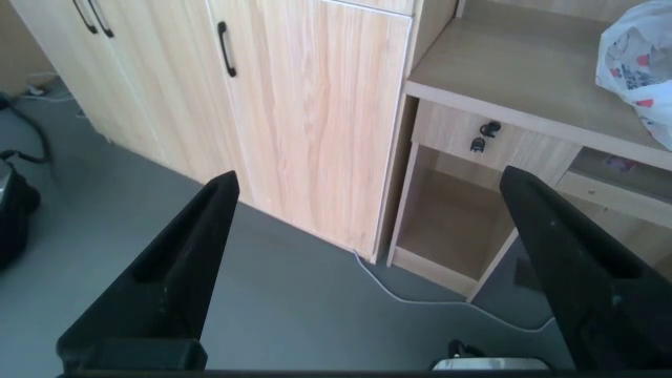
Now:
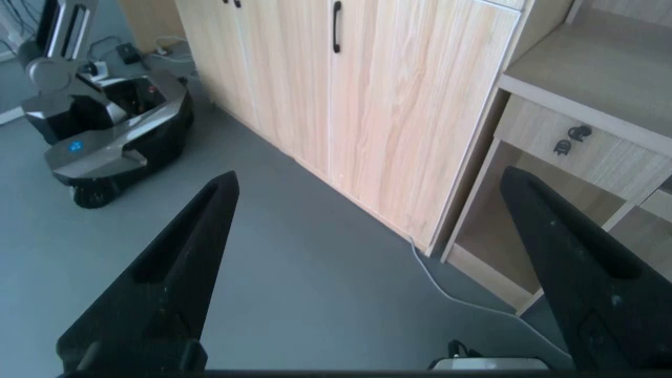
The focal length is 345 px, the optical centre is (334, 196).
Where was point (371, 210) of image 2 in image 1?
[307, 229]
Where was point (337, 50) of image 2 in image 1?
[233, 74]
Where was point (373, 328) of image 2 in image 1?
[332, 353]
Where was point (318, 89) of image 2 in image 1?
[223, 116]
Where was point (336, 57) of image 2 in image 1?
[233, 81]
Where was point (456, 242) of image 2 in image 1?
[397, 245]
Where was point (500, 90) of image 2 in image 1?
[408, 97]
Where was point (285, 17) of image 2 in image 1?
[166, 43]
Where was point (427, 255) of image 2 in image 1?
[373, 263]
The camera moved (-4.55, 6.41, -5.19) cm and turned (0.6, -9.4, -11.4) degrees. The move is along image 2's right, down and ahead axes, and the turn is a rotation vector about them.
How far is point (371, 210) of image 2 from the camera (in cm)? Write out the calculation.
Match in image 1: (307, 229)
Lens distortion: small
With the camera's turn undone = (307, 229) rotated by (-0.6, 9.4, 11.4) degrees = (357, 232)
Shift in y = 232 - 210 = 22 px
Pixels from centre = 232 - 196 = 36 px
Depth = (focal length * move down - pixels from centre * move ahead) / shift = (345 * 6.41 - 36 * (-5.19)) / 22 = (2211.45 - (-186.84)) / 22 = 2398.29 / 22 = 109.0 cm
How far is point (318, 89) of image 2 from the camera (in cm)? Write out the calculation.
Match in image 1: (223, 116)
Lens distortion: small
With the camera's turn undone = (223, 116) rotated by (-0.6, 9.4, 11.4) degrees = (299, 108)
Shift in x = 299 - 318 = -19 px
Pixels from centre = 299 - 334 = -35 px
Depth = (focal length * move right - pixels from centre * move ahead) / shift = (345 * (-4.55) - (-35) * (-5.19)) / (-19) = (-1569.75 - 181.65) / (-19) = -1751.4 / (-19) = 92.2 cm
